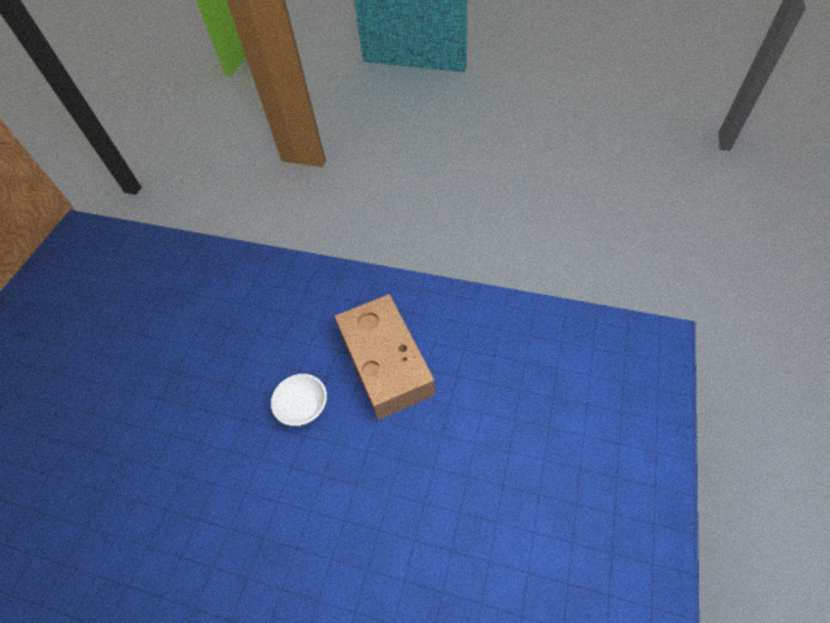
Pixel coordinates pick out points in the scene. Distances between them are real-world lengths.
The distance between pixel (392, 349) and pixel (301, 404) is 190 millimeters.
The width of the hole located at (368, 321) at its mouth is 41 millimeters.
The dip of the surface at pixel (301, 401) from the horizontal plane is 1 deg.
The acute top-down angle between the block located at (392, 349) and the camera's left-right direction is 66 deg.
